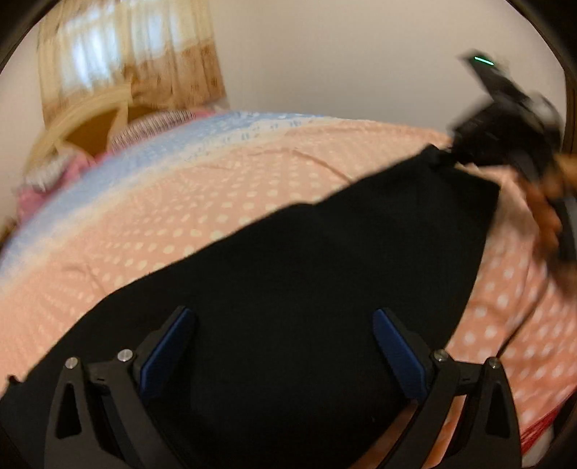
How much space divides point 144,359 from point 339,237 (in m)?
0.118

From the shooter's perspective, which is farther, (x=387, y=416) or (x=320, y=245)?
(x=320, y=245)

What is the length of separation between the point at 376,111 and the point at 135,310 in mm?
1484

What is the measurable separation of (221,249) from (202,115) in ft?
5.165

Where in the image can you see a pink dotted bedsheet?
(180, 202)

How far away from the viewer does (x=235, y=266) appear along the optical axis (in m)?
0.121

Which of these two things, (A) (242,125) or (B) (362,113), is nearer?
(A) (242,125)

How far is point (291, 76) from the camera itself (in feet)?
4.607

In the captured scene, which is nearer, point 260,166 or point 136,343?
point 136,343

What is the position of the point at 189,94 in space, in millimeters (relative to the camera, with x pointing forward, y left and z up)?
(1388, 772, 1132)

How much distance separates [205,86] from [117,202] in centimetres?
166.2

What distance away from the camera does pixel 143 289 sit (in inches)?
4.37

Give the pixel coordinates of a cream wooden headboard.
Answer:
(88, 115)

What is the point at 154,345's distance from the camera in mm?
67

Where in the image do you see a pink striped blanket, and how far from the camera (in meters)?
[151, 125], 1.124 meters

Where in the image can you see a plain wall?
(343,53)

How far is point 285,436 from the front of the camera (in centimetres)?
6.0

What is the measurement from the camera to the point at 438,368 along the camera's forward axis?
51 mm

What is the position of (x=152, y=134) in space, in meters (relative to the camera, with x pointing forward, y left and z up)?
(1.076, 0.824, 0.626)

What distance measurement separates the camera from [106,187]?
16.86 inches

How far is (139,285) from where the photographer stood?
0.371ft
